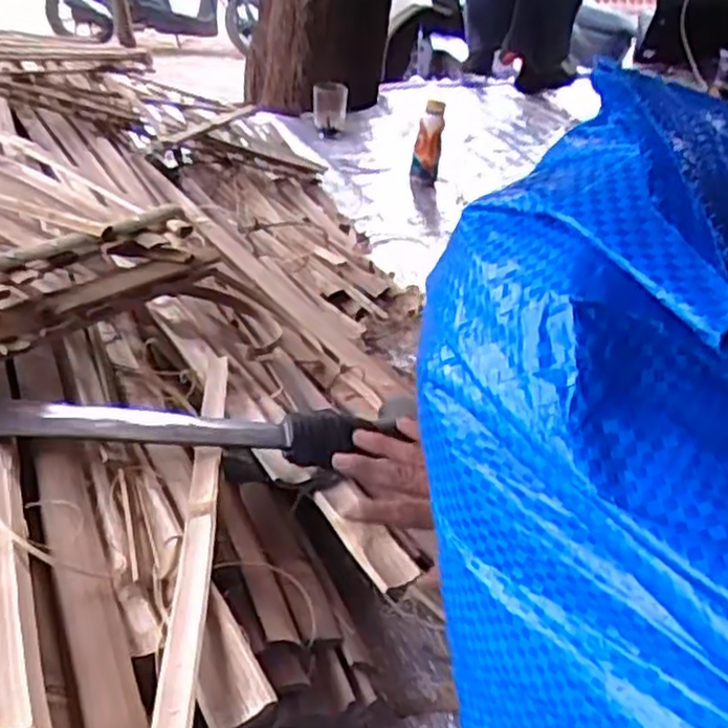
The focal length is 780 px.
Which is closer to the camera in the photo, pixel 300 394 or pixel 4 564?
pixel 4 564

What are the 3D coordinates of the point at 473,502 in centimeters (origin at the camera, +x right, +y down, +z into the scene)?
(2.9, 3.7, 20.5)

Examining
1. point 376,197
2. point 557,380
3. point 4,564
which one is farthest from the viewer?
point 376,197

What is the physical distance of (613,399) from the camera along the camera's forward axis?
173mm

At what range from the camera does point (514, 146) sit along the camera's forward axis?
1570 millimetres

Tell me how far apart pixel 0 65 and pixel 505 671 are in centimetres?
112.0

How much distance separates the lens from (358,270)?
3.347 ft

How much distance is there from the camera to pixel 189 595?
1.482 ft

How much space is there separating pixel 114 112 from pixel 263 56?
0.481 m

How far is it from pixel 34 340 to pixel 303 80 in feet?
3.786

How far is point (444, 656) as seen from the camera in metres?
0.569

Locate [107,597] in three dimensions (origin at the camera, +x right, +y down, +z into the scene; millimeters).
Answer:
(-148, 135, 450)

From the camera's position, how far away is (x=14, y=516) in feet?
1.496

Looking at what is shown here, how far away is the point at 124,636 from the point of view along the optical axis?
0.434m

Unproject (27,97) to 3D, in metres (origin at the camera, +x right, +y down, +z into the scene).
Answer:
(-0.463, -0.366, 1.097)

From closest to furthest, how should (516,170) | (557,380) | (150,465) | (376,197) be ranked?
(557,380), (150,465), (376,197), (516,170)

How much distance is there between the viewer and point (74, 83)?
112.1 centimetres

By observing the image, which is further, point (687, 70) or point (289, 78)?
point (687, 70)

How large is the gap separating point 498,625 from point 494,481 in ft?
0.145

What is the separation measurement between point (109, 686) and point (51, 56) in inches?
37.89

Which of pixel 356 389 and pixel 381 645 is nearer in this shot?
pixel 381 645

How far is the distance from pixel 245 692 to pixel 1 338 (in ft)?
1.032

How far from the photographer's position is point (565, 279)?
181 mm
